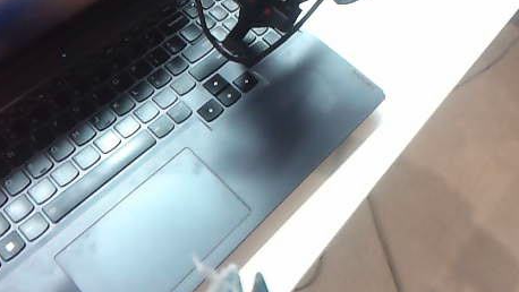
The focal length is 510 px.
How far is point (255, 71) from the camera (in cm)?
45.9
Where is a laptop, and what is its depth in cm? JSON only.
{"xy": [100, 152], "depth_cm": 40.7}
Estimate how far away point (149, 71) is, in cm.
44.8
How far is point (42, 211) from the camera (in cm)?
38.0
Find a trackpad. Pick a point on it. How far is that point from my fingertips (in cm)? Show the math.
Where the fingertips would meet: pixel (242, 291), depth ≈ 9.5 cm
Trackpad: pixel (133, 256), depth ≈ 36.9 cm
Forward = object depth - fingertip depth = 36.9 - 9.5 = 27.4 cm
Right of the fingertips ≈ -10.5 cm
Down from the fingertips ≈ 8.5 cm
Distance = sqrt(forward^2 + right^2 + down^2) = sqrt(27.4^2 + (-10.5)^2 + 8.5^2) = 30.5 cm
